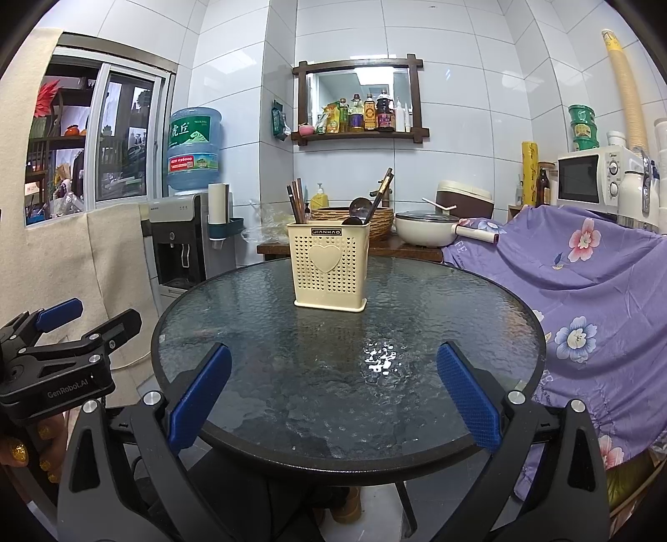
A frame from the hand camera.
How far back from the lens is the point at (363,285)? The camera is 18.1in from the point at (363,285).
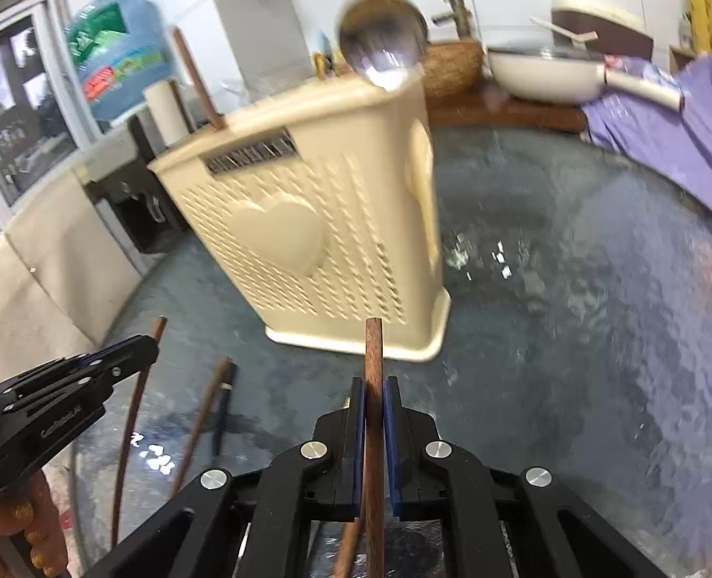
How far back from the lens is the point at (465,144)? The camera is 17.3in from the point at (465,144).
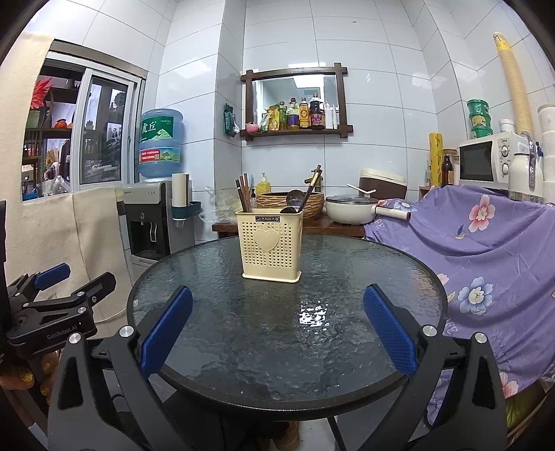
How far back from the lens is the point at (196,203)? The camera is 43.0in from the point at (196,203).
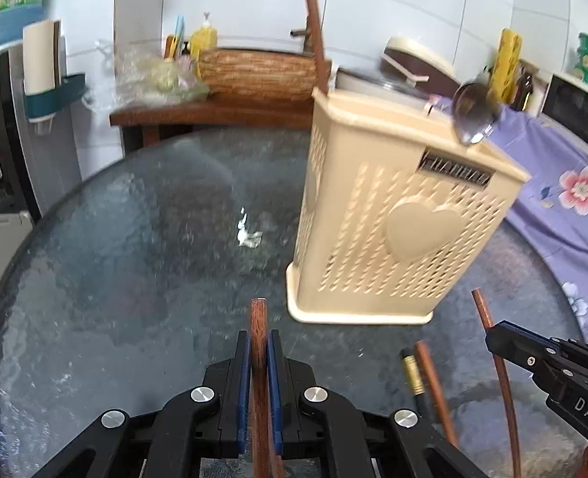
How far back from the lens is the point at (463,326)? The camera is 9.6in from the point at (463,326).
